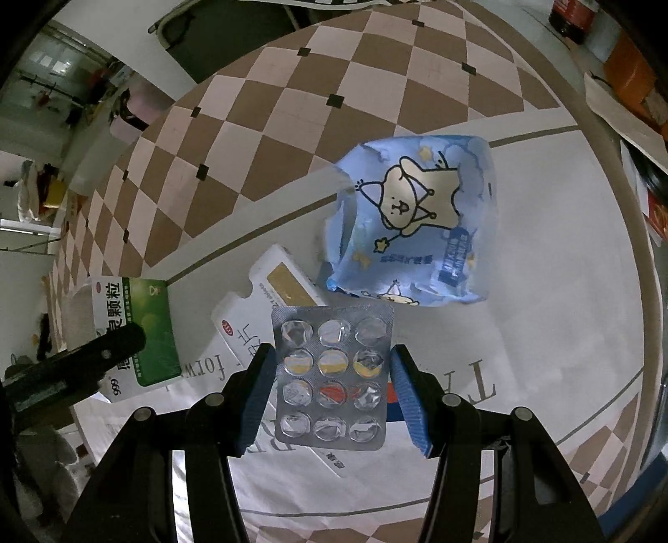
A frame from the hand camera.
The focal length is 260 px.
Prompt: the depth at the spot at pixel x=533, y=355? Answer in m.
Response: approx. 0.127m

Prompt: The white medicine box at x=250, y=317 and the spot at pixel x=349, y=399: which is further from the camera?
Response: the white medicine box at x=250, y=317

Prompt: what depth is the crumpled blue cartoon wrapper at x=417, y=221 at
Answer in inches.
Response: approx. 4.3in

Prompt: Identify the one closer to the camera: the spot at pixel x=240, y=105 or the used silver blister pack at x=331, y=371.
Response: the used silver blister pack at x=331, y=371

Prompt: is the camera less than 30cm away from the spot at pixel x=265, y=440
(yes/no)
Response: yes

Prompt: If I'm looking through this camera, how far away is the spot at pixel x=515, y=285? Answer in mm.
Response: approx. 132mm

